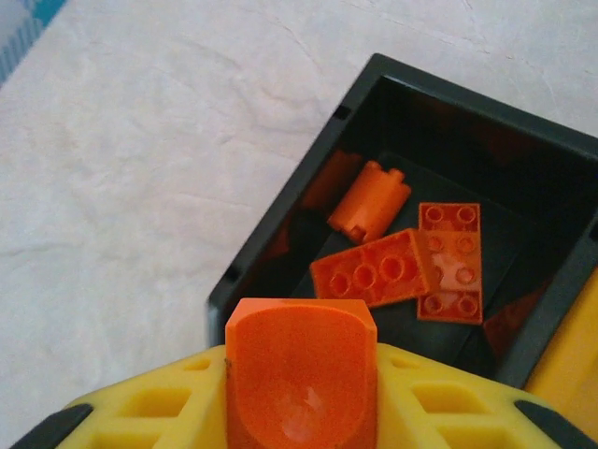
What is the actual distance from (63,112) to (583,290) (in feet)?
1.29

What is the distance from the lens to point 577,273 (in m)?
0.13

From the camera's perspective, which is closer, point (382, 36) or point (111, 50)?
point (382, 36)

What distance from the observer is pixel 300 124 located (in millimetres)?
265

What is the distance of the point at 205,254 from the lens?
0.26 metres

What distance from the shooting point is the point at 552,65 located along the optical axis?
0.755ft

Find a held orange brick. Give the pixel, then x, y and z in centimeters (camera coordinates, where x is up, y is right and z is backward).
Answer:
(301, 375), at (-3.2, 0.1, -7.8)

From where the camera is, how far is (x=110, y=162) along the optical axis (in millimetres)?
302

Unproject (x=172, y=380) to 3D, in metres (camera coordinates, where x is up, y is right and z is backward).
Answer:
(-0.030, -0.024, -0.072)

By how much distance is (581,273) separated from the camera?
0.13 m

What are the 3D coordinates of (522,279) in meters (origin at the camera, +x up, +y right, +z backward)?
(-0.025, 0.107, -0.171)

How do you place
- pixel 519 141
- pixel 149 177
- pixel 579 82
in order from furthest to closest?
pixel 149 177, pixel 579 82, pixel 519 141

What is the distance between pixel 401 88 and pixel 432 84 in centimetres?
1.3

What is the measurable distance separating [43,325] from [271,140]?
22.3 centimetres

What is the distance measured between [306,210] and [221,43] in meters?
0.20

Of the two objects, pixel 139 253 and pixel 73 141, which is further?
pixel 73 141

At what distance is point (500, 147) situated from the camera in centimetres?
16.4

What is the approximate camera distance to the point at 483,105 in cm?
15.4
